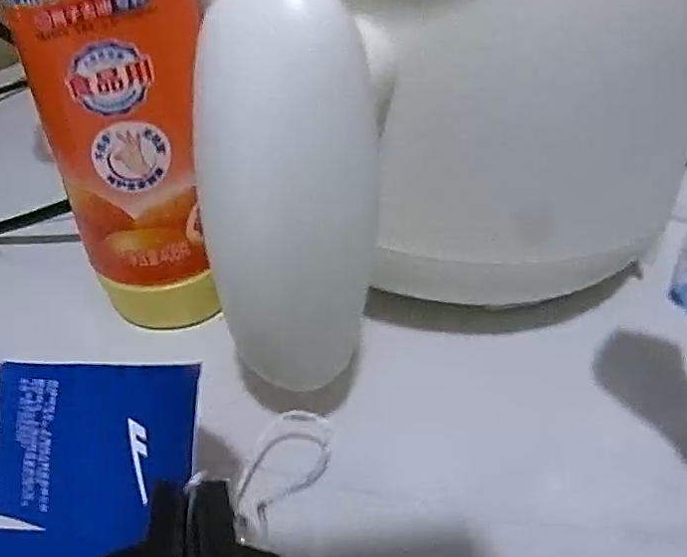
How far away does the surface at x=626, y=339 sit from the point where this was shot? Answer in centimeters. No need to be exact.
20 centimeters.

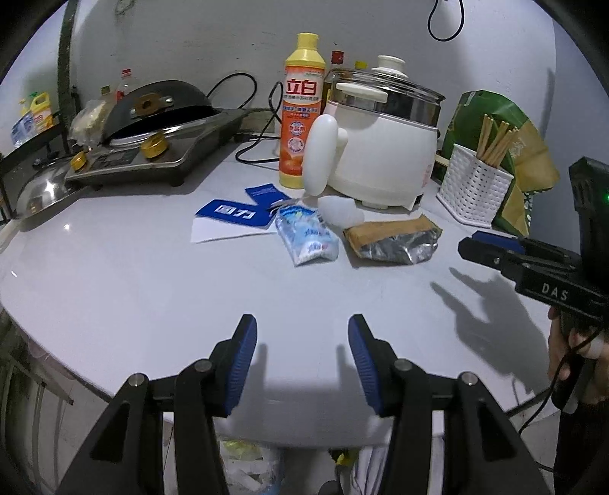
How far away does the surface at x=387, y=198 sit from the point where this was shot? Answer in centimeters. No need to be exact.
29 centimeters.

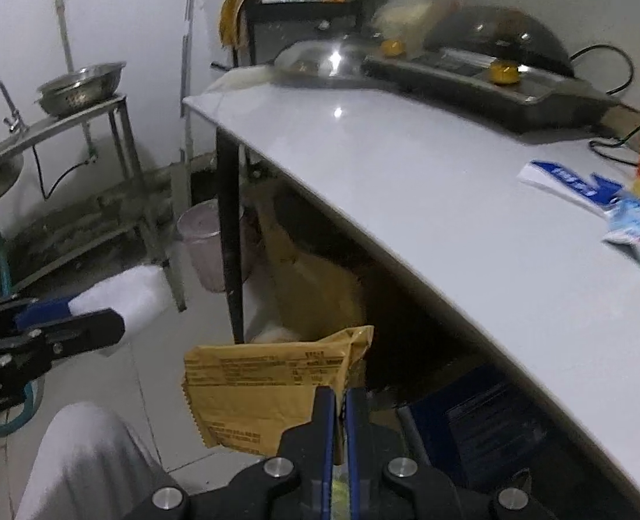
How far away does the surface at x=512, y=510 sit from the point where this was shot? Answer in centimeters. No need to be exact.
5 centimeters.

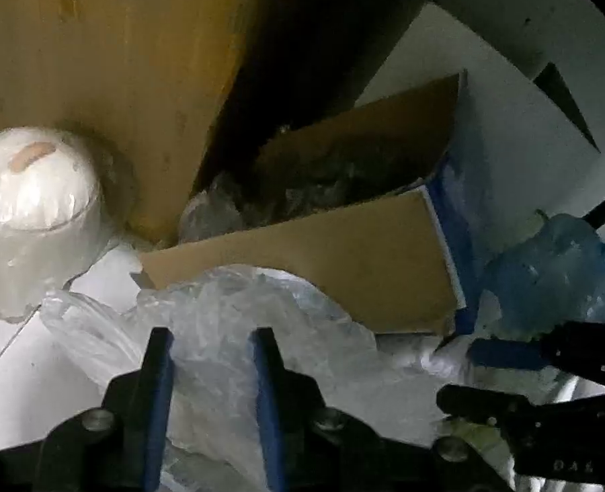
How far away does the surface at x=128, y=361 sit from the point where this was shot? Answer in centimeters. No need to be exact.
14 centimeters.

